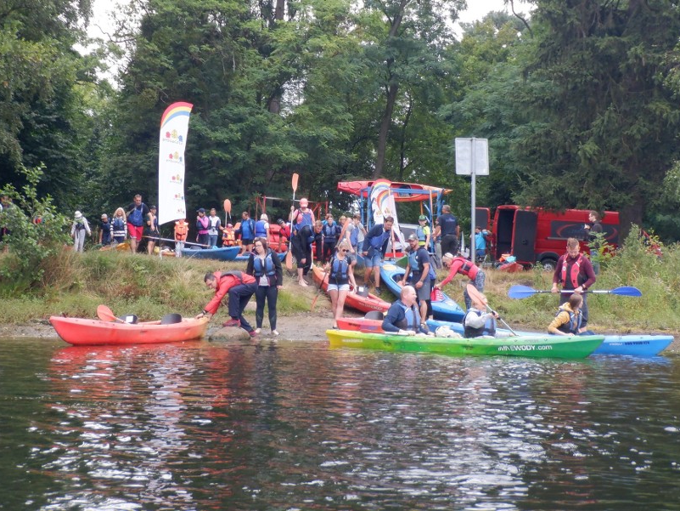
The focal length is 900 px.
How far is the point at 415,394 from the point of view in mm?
11032

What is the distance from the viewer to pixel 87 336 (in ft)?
53.0

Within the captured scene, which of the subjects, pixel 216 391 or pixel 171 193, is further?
pixel 171 193

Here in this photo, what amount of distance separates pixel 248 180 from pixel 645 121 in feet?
49.0

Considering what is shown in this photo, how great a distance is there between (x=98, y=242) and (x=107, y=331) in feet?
39.5

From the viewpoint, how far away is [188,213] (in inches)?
1366

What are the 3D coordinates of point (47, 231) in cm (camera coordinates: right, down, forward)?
(-645, -52, 1968)

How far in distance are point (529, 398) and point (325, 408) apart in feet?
8.58

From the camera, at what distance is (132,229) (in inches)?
959

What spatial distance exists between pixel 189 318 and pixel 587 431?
10440 millimetres

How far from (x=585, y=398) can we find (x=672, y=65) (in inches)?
814

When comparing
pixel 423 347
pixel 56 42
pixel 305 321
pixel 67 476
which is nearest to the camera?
pixel 67 476

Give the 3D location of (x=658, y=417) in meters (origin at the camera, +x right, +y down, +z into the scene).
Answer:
(3.43, 1.75, 9.70)

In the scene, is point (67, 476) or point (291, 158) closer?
point (67, 476)

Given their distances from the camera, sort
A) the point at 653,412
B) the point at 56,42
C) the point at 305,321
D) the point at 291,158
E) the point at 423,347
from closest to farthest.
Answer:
1. the point at 653,412
2. the point at 423,347
3. the point at 305,321
4. the point at 56,42
5. the point at 291,158

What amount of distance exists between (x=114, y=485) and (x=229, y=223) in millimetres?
25608

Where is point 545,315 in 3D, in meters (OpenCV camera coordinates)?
(4.69, 1.38, 20.51)

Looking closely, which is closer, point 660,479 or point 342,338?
point 660,479

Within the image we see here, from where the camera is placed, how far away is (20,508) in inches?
243

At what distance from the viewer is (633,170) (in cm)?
3075

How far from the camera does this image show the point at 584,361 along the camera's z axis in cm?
1485

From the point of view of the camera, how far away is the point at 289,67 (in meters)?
35.2

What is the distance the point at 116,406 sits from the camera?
9.88 metres
